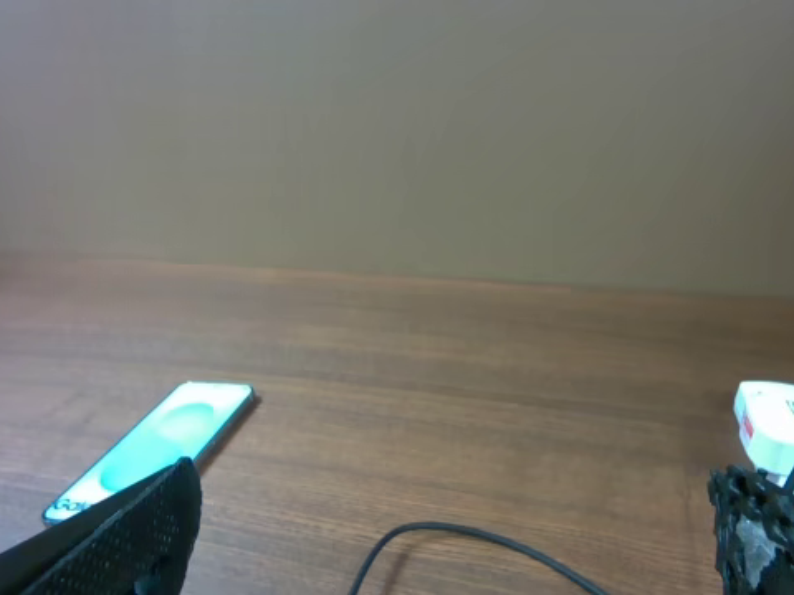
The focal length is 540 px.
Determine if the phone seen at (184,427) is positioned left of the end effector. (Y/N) Y
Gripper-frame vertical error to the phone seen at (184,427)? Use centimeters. 18.1 down
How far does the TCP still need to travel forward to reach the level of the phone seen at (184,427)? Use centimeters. 24.6
